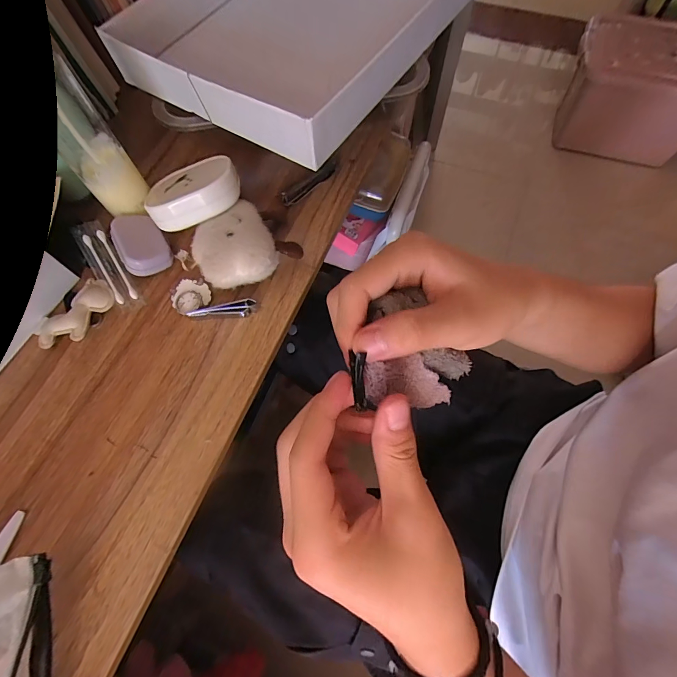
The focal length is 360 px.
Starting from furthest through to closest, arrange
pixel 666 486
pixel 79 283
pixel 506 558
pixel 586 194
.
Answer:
pixel 586 194, pixel 506 558, pixel 79 283, pixel 666 486

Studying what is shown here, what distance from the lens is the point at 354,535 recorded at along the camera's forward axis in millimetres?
156

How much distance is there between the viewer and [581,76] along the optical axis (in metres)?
1.148

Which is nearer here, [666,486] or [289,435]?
[289,435]

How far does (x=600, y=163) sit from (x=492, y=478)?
1.419m

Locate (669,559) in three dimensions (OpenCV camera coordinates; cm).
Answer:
(19.6, 13.1, 21.4)

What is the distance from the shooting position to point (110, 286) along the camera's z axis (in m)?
0.303

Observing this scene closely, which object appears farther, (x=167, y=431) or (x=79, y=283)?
(x=79, y=283)

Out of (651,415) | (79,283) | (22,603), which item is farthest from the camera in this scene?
(79,283)

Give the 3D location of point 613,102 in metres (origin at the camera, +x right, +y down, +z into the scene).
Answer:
(0.869, -0.746, 1.143)

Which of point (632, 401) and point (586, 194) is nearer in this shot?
point (632, 401)

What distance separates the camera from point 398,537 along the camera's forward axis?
0.526ft

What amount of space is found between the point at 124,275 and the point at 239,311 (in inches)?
4.19

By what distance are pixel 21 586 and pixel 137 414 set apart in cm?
11.4

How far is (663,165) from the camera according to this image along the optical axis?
126.2cm

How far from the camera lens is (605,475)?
1.029ft

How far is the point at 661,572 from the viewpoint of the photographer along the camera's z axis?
220mm

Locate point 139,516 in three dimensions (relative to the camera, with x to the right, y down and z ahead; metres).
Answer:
(-0.139, 0.124, 0.252)

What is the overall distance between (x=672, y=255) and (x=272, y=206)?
5.582 feet

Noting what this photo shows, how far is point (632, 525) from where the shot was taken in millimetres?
252

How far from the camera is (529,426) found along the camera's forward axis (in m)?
0.423

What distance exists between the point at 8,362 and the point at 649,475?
0.508m

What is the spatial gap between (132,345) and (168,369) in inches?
1.54
